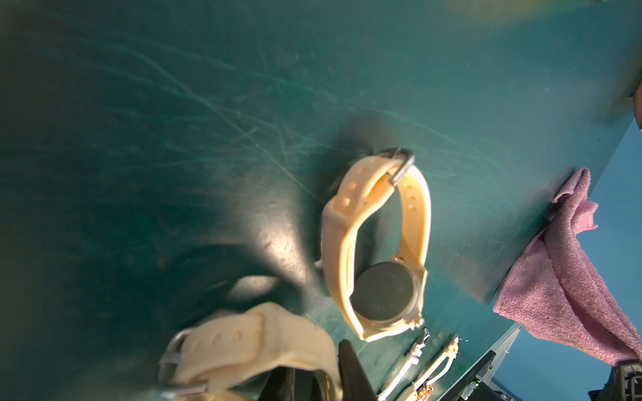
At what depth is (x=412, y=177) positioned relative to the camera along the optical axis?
0.082 meters

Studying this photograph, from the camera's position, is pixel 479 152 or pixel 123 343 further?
pixel 479 152

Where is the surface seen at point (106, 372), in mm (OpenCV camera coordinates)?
(-63, 43, 67)

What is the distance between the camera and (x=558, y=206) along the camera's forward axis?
282 millimetres

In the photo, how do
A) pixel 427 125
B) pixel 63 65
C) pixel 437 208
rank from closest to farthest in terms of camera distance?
pixel 63 65, pixel 427 125, pixel 437 208

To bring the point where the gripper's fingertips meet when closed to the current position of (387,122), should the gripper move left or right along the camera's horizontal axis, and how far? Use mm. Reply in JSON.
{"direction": "right", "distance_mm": 28}

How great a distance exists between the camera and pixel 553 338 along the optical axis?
0.838 feet

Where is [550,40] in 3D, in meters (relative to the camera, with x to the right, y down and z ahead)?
(0.135, -0.097, 0.130)

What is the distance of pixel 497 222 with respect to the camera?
0.199 meters

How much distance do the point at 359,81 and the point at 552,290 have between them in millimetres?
328

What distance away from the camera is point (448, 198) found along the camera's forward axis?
0.137m

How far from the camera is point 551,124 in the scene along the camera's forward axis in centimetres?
17.9

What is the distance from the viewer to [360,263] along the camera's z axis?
0.114m

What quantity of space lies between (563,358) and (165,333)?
0.820 meters

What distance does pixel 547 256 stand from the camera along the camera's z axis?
0.270 m

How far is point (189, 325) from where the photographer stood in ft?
0.248

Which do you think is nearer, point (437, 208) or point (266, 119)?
point (266, 119)

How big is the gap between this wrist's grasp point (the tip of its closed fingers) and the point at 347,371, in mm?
21

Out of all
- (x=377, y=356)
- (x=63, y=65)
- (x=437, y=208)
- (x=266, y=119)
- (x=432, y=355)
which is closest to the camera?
(x=63, y=65)

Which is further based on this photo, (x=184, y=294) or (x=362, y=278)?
(x=362, y=278)

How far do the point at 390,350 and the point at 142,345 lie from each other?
16.6cm

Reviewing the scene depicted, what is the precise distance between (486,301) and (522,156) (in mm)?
192

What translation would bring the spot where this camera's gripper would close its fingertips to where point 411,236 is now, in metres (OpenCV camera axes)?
(0.041, -0.043, 0.003)

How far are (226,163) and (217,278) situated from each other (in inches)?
1.41

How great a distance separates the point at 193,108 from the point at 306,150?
0.033 meters

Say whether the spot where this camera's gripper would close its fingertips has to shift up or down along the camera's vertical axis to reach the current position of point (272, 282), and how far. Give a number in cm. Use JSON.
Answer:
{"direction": "up", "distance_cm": 2.7}

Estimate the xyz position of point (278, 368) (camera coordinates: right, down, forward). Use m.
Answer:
(-0.013, 0.047, 0.075)
